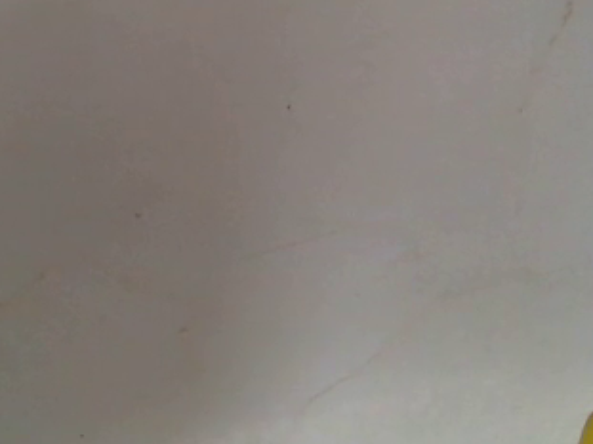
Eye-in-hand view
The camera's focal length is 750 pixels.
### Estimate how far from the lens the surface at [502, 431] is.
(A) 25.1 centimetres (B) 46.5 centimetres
(A)

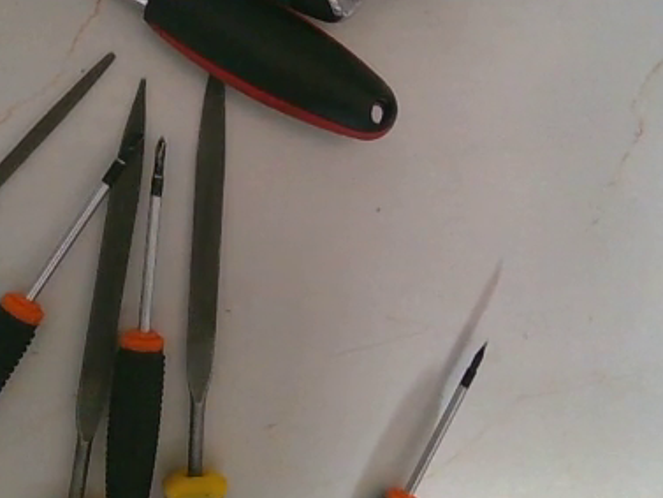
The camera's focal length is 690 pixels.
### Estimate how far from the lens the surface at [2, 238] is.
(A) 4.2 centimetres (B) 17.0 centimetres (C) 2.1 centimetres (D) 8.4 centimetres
(B)

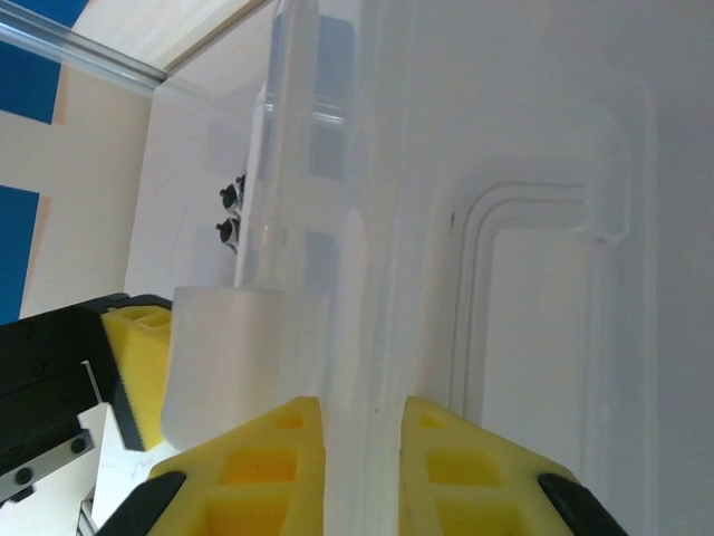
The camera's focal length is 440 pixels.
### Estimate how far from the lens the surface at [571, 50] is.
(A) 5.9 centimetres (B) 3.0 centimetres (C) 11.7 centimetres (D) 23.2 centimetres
(D)

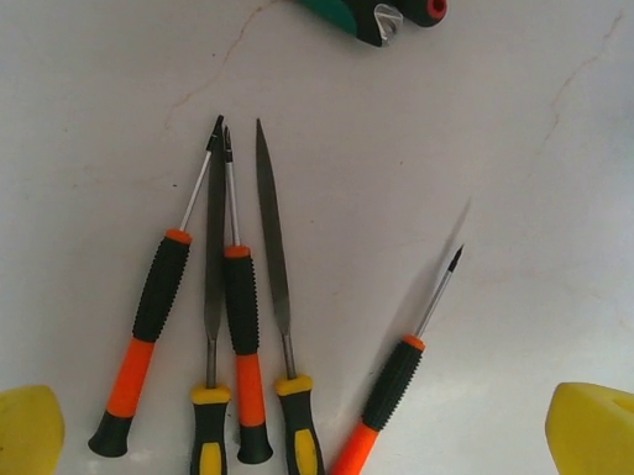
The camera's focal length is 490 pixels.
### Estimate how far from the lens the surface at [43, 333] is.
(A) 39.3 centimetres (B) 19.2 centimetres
(B)

